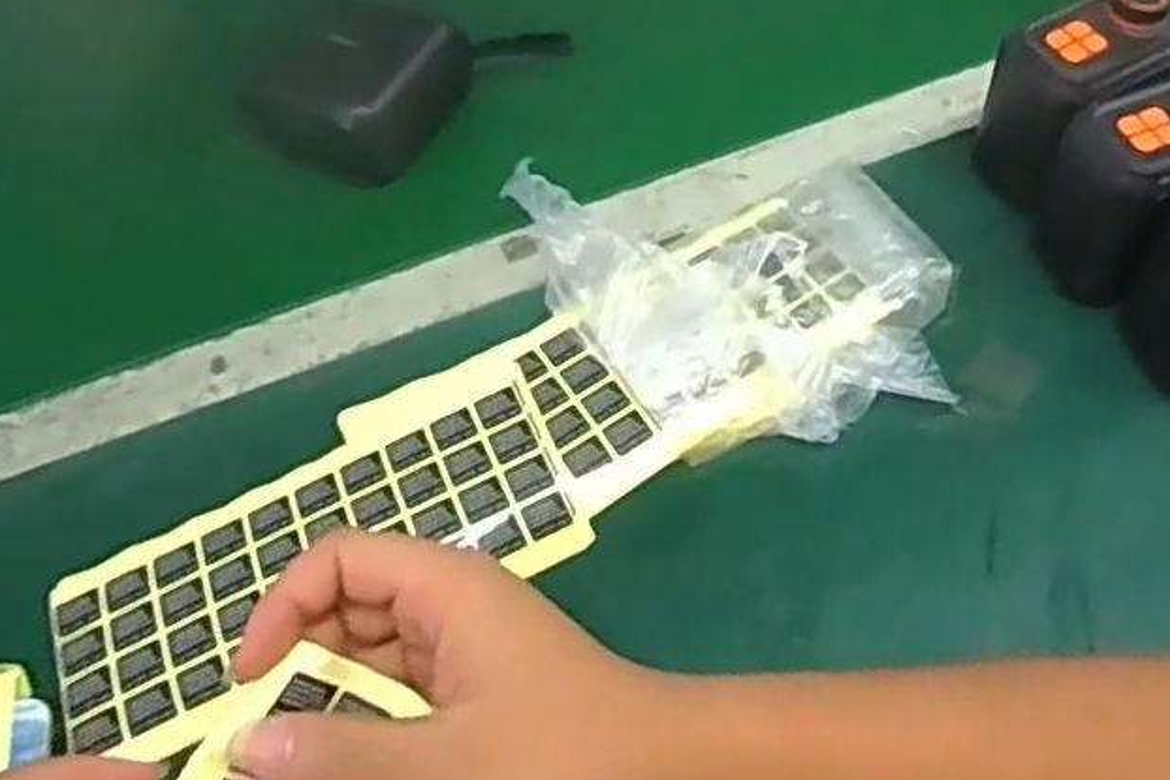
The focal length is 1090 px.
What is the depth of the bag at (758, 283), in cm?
49.0
